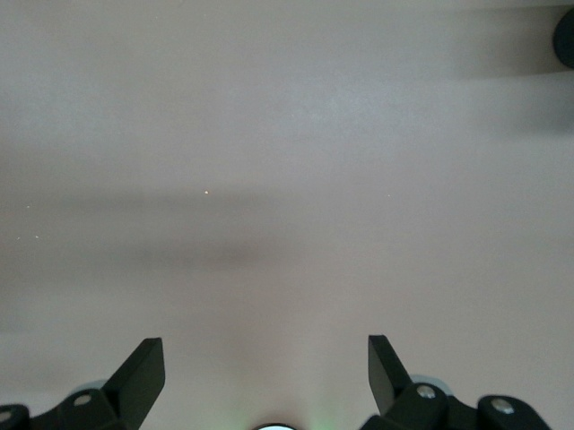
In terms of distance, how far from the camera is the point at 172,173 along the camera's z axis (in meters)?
0.582

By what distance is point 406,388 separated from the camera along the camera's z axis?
0.369 feet

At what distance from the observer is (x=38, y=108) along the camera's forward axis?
561 mm

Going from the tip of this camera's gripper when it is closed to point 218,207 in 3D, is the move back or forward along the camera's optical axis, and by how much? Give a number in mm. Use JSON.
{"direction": "forward", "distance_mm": 430}

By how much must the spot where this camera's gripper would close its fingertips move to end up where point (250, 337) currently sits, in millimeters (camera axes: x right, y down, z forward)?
(-61, 166, 481)

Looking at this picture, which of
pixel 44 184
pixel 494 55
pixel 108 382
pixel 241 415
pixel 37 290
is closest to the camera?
pixel 108 382

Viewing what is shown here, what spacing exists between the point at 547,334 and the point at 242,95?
2.295 ft

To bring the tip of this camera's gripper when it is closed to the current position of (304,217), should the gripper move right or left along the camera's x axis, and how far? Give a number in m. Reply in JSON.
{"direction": "right", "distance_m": 0.037}

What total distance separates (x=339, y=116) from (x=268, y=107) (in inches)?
4.55

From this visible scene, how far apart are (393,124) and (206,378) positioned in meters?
0.576

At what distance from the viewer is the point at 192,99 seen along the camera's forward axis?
55.7 cm

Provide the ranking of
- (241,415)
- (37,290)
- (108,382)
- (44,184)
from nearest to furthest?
(108,382)
(44,184)
(37,290)
(241,415)

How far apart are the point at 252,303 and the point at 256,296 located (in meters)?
0.015

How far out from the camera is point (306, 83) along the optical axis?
21.72 inches

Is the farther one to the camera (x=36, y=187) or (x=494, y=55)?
(x=36, y=187)

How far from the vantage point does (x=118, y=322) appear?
2.101ft

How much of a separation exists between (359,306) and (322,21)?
483 millimetres

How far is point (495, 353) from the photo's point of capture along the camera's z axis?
0.650 meters

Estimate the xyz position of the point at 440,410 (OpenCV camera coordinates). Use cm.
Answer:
(4.3, 5.5, 9.7)

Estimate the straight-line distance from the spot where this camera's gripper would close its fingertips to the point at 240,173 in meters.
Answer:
0.444

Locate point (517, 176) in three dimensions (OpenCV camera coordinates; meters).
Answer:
(0.386, -0.068, 0.580)

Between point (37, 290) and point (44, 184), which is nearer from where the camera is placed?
point (44, 184)

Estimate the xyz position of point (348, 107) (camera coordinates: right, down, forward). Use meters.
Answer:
(0.095, -0.177, 0.559)

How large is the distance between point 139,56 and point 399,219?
501 millimetres

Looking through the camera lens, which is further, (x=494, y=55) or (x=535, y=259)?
(x=535, y=259)

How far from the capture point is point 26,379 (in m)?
0.666

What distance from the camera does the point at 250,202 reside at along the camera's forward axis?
1.944ft
